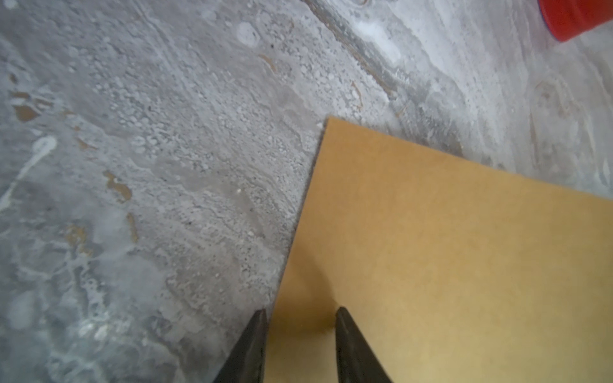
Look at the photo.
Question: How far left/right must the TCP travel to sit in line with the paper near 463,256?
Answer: Roughly 8.7 cm to the right.

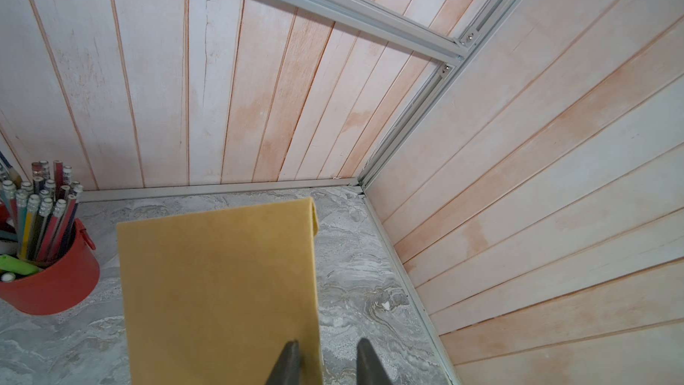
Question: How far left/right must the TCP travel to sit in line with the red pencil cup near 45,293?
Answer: Roughly 32.8 cm to the left.

